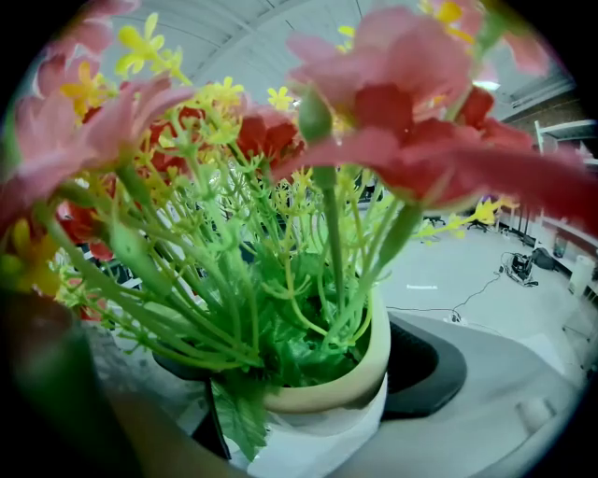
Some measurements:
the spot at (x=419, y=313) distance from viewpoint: 0.8 metres
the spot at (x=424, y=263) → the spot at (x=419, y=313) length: 0.8 metres
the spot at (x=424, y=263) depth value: 1.3 metres
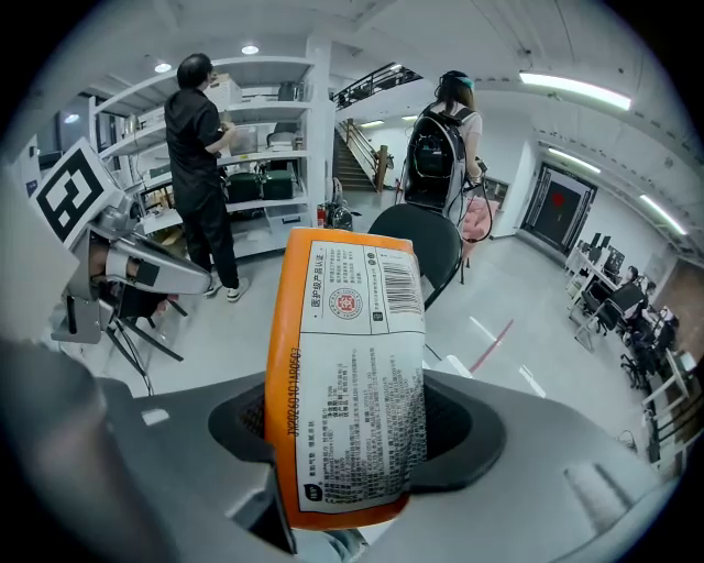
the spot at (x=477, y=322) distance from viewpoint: 1.2 metres
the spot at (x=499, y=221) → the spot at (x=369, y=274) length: 4.3 metres
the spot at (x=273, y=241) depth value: 1.6 metres
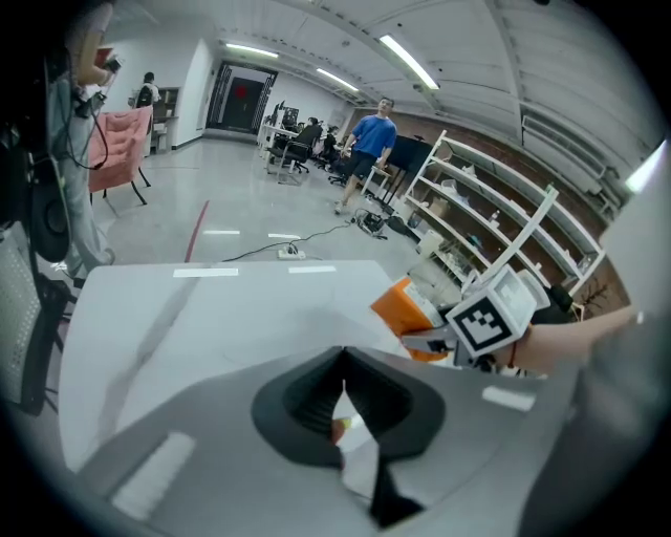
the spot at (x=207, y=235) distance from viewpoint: 0.9 metres
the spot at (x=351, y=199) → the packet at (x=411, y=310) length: 3.1 metres
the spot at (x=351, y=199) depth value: 2.9 metres
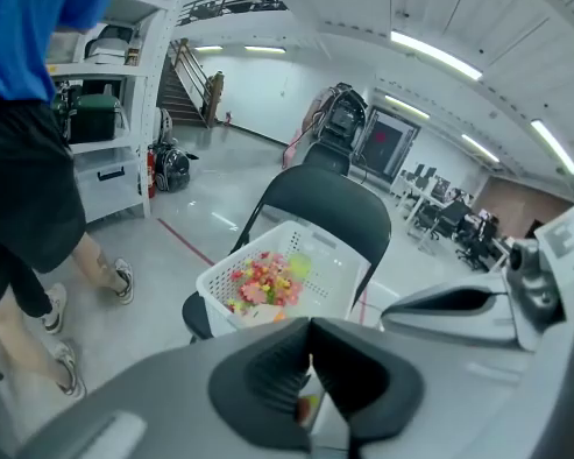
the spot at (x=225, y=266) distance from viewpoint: 0.3 metres
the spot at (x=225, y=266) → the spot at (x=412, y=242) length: 2.9 metres
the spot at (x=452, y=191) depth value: 2.6 metres
